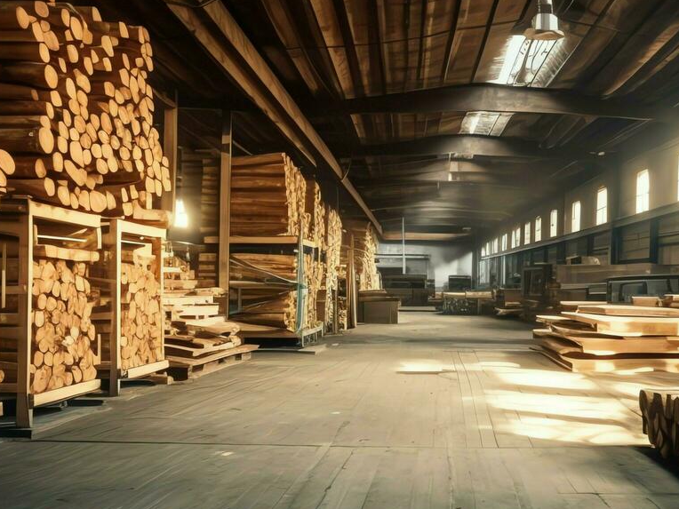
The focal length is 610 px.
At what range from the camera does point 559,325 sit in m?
9.72

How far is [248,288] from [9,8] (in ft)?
22.8

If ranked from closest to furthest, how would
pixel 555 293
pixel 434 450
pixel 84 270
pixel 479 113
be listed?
pixel 434 450
pixel 84 270
pixel 479 113
pixel 555 293

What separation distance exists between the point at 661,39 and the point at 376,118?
6706 millimetres

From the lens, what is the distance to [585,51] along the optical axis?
10.5 metres

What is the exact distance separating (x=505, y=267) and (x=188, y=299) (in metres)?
29.5

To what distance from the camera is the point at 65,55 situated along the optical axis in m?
5.58

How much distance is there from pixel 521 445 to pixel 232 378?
4616 millimetres

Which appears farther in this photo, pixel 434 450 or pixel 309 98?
pixel 309 98

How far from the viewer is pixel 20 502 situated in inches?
143

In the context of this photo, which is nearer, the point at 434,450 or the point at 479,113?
the point at 434,450

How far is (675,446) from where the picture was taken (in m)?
3.75

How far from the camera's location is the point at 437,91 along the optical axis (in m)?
12.4

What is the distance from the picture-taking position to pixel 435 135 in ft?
55.3

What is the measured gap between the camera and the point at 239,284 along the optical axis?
11.4 m

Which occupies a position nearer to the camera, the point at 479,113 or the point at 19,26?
the point at 19,26

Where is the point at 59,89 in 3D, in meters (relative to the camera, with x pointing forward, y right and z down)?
(5.57, -2.30, -1.40)

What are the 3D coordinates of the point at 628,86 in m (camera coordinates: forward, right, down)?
(12.20, 6.25, -3.64)

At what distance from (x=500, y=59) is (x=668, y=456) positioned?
28.6 feet

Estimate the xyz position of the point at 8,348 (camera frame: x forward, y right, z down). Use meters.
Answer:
(5.30, -2.54, 0.74)

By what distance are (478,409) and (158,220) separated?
4099 mm

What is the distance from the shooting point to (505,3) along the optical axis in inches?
335

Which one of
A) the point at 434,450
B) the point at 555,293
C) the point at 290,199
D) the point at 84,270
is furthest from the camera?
the point at 555,293
